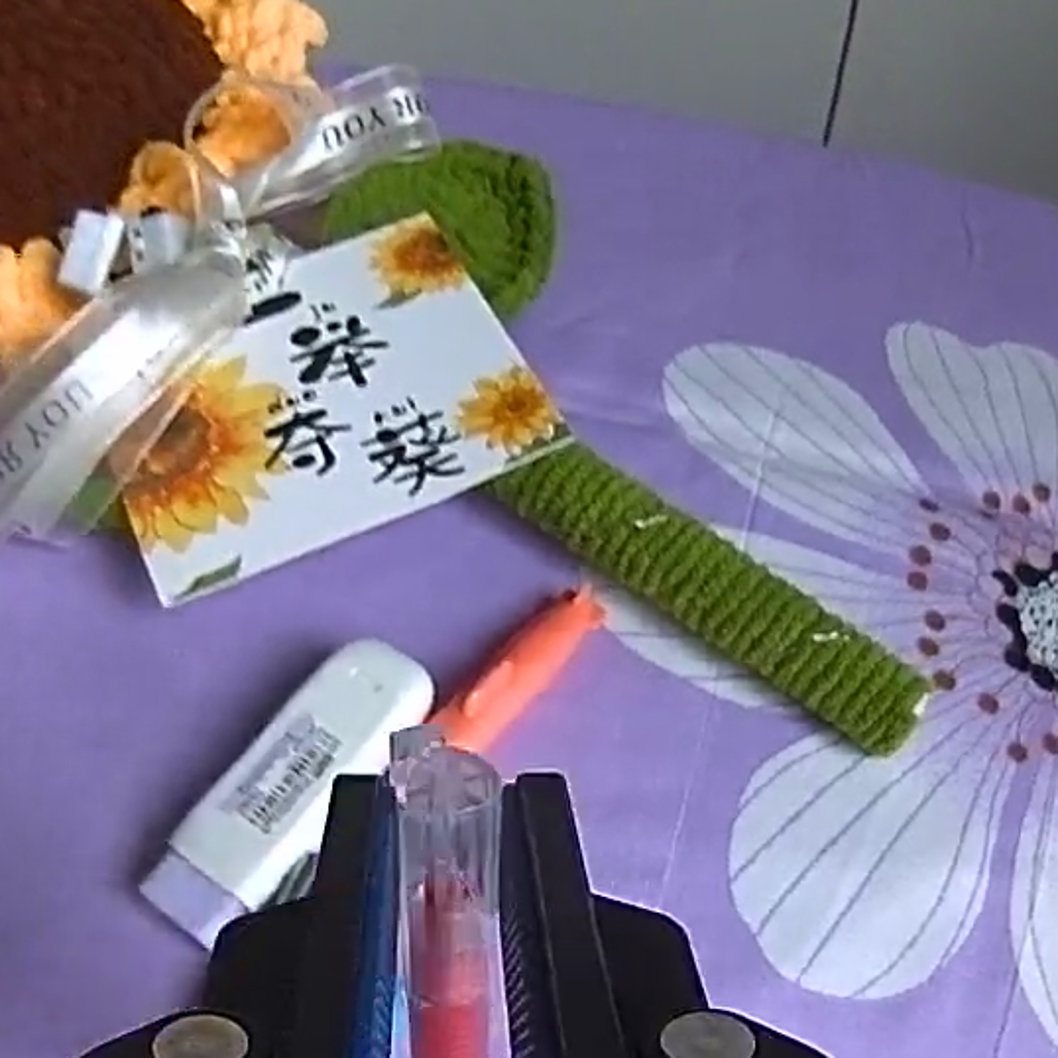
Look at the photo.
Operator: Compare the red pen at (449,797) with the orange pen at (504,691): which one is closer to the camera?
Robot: the red pen
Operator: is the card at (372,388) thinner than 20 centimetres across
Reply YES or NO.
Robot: YES
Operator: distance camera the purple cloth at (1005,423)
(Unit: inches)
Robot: 14 inches
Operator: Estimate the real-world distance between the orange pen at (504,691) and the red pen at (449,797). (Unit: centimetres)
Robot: 16 centimetres
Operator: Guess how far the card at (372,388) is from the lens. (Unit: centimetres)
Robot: 31 centimetres
